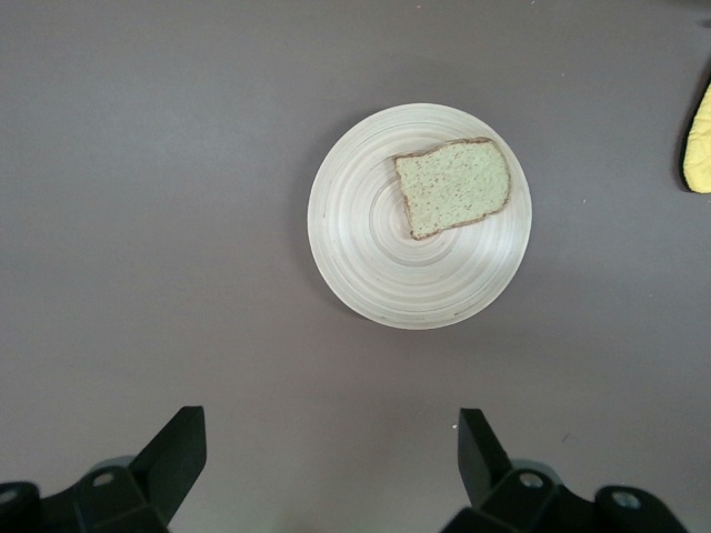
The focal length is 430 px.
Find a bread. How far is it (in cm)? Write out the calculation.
Pixel: (456, 183)
Edges: (404, 198), (509, 171)
Size in pixels = √((509 - 404)² + (198 - 171)²) = 108 px
Physical size ≈ 14.1 cm
Distance from the camera = focal length × physical size / size in pixels = 430 × 14.1 / 108 = 56.1 cm
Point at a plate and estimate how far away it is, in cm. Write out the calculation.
Pixel: (403, 282)
Edges: (419, 103), (419, 329)
Size in pixels = 329 - 103 = 226 px
Physical size ≈ 29.9 cm
Distance from the camera = focal length × physical size / size in pixels = 430 × 29.9 / 226 = 56.9 cm
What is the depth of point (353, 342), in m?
0.643
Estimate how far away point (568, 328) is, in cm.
66.4
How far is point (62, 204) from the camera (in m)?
0.575
